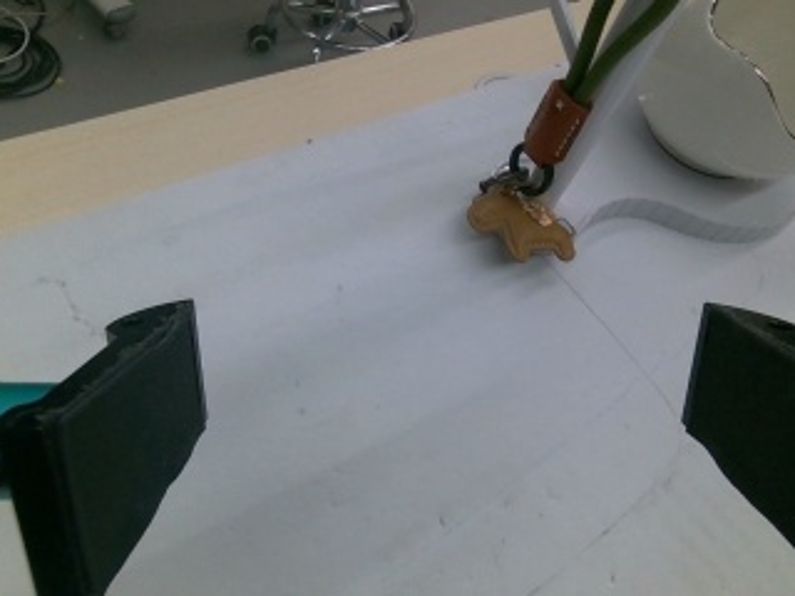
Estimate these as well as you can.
Question: Check whether the width of the tan leather charm located at x=560, y=117 is under 1 cm. (yes/no)
Answer: no

Question: Length of the tan leather charm located at x=560, y=117 (longest side)? In cm, please.
Answer: 3

